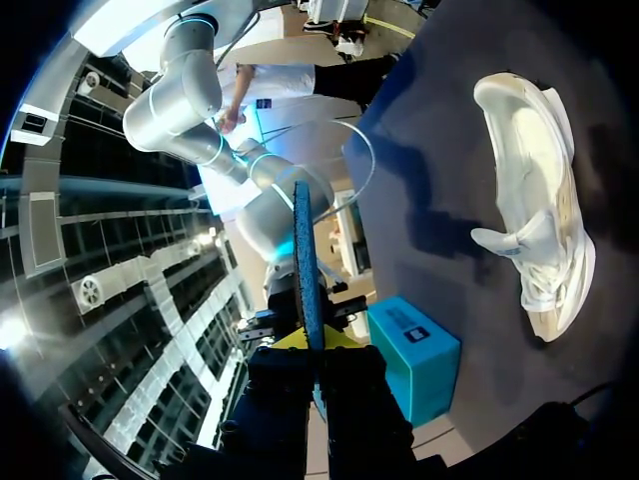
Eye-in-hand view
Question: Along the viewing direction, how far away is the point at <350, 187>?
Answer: It's 2132 millimetres away.

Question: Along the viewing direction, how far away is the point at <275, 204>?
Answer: It's 363 millimetres away.

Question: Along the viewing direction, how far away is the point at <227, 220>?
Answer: It's 2225 millimetres away.

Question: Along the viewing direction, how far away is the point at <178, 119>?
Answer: It's 235 millimetres away.

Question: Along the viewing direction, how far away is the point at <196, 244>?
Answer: It's 5266 millimetres away.

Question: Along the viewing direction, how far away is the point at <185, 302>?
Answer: It's 4382 millimetres away.

